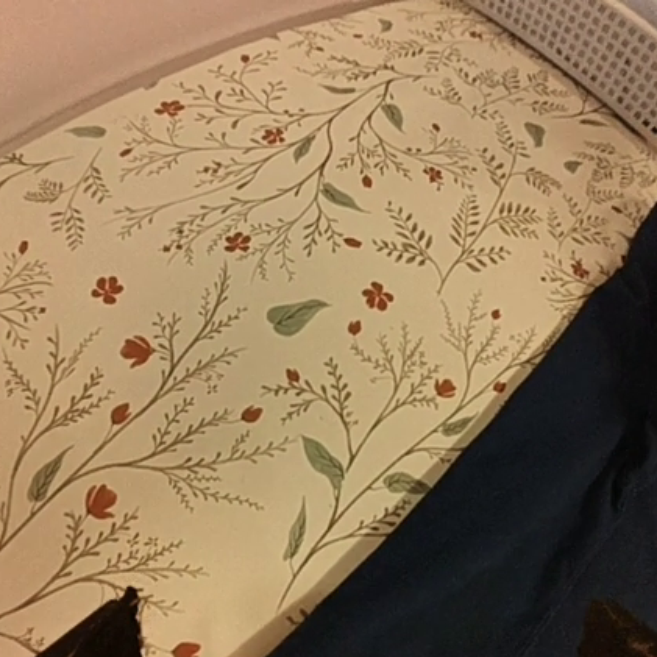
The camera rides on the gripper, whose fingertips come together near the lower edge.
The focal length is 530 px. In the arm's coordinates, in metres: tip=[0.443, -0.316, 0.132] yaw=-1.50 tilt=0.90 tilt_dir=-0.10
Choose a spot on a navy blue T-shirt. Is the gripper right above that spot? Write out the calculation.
Navy blue T-shirt: pixel (646, 476)
Where the gripper would land: (297, 614)
Gap right in the picture ≈ 0.188 m
Gap up in the picture ≈ 0.062 m
Picture right, in the arm's axes = (cos(yaw), sin(yaw)) = (cos(-1.50), sin(-1.50)) = (0.071, -0.997)
Picture up, in the arm's axes = (-sin(yaw), cos(yaw)) = (0.997, 0.071)
Move = gap right · picture right + gap up · picture up = 0.188 · (0.071, -0.997) + 0.062 · (0.997, 0.071) = (0.075, -0.183) m
New position = tip + move = (0.443, -0.316) + (0.075, -0.183) = (0.518, -0.499) m
Length of the move = √(0.075² + (-0.183)²) = 0.198 m
Lined up (within 0.02 m)? 0.198 ≥ 0.02, so no
